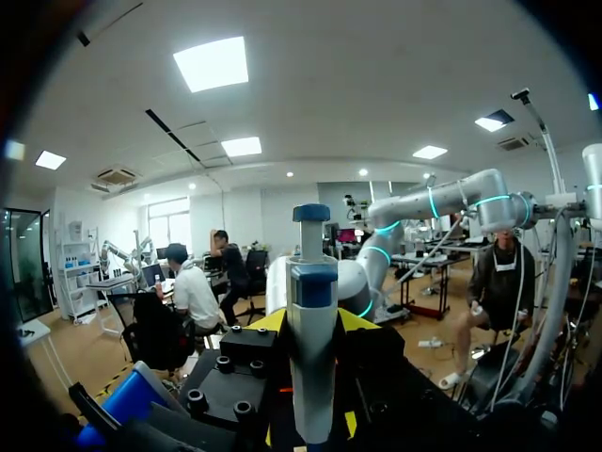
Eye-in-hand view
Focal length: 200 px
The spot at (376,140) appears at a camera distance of 310 cm.
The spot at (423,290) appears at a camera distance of 300 cm.
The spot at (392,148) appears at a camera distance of 342 cm.
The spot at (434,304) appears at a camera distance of 237 cm.
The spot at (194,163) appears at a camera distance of 304 cm.
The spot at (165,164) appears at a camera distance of 268 cm.
